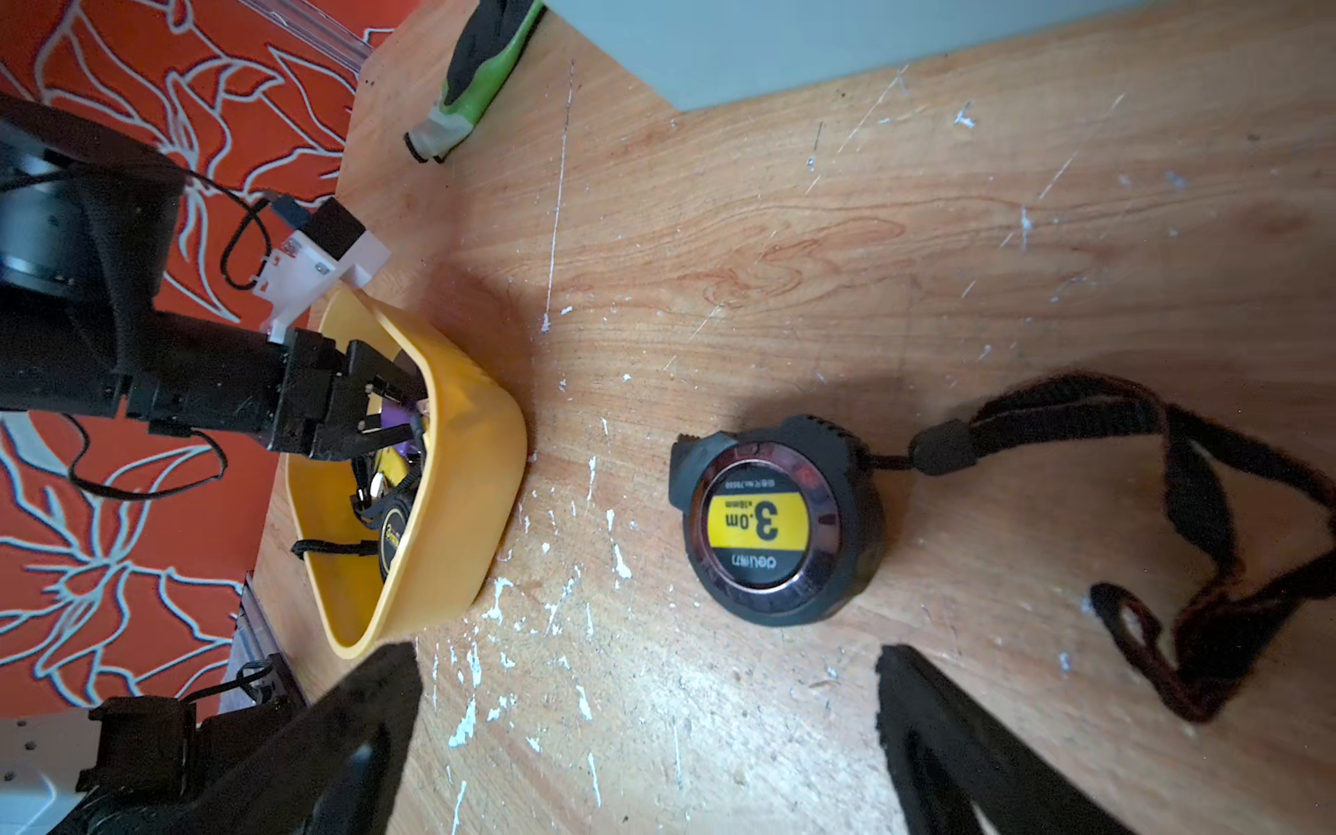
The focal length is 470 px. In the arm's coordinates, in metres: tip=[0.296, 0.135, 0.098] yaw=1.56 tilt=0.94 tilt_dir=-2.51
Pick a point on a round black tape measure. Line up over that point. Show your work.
Round black tape measure: at (777, 520)
Spot straight below the gripper: (774, 632)
Error right in the image ≈ 0.005 m
Error up in the image ≈ 0.029 m
Image right, in the arm's axes = (cos(yaw), sin(yaw)) = (cos(1.56), sin(1.56)) = (0.011, 1.000)
Image up, in the arm's axes = (-sin(yaw), cos(yaw)) = (-1.000, 0.011)
Move = error right × image right + error up × image up = 0.005 × (0.011, 1.000) + 0.029 × (-1.000, 0.011) = (-0.029, 0.005) m
Goal = tip + move = (0.296, 0.135) + (-0.029, 0.005) = (0.267, 0.140) m
Distance to move = √((-0.029)² + 0.005²) = 0.029 m
Lined up to begin with (within 0.02 m)? 0.029 ≥ 0.02, so no
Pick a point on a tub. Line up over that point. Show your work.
Tub: at (471, 463)
Spot straight below the gripper: (774, 632)
Error right in the image ≈ -0.161 m
Error up in the image ≈ 0.056 m
Image right, in the arm's axes = (cos(yaw), sin(yaw)) = (cos(1.56), sin(1.56)) = (0.011, 1.000)
Image up, in the arm's axes = (-sin(yaw), cos(yaw)) = (-1.000, 0.011)
Move = error right × image right + error up × image up = -0.161 × (0.011, 1.000) + 0.056 × (-1.000, 0.011) = (-0.058, -0.160) m
Goal = tip + move = (0.296, 0.135) + (-0.058, -0.160) = (0.238, -0.025) m
Distance to move = √((-0.058)² + (-0.160)²) = 0.170 m
Lined up to begin with (within 0.02 m)? 0.170 ≥ 0.02, so no
